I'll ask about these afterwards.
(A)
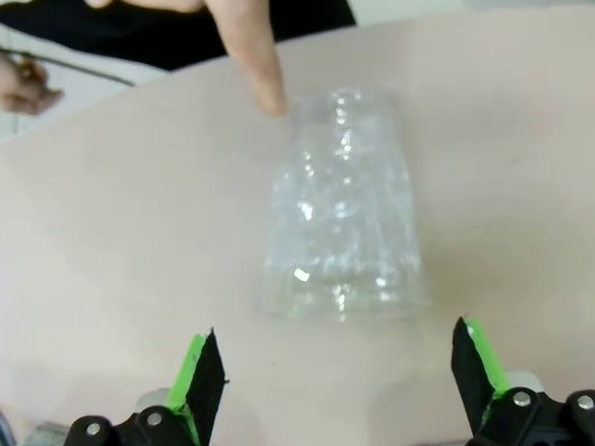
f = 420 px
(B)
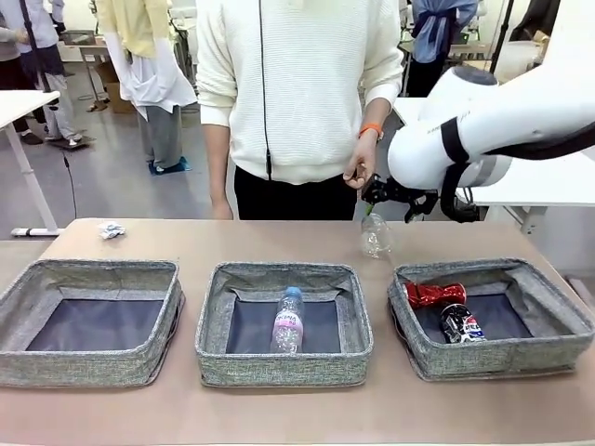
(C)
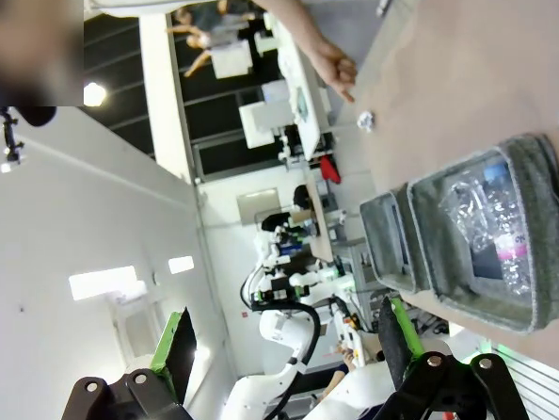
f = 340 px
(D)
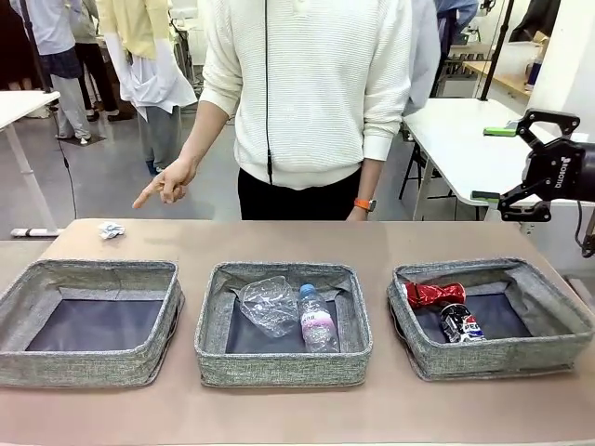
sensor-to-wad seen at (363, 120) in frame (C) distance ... 90.7 centimetres
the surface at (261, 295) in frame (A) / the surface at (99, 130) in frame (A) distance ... 18.2 centimetres
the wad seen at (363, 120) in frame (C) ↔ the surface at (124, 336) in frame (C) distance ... 246.8 centimetres
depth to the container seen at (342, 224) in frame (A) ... 25.5 centimetres
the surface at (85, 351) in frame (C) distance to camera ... 187.4 centimetres
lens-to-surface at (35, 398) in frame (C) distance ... 127.1 centimetres
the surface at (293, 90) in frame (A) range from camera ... 26.2 centimetres
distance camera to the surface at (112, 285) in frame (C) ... 250.2 centimetres
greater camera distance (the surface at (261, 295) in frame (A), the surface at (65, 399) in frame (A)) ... the surface at (65, 399) in frame (A)
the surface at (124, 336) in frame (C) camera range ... 244.1 centimetres
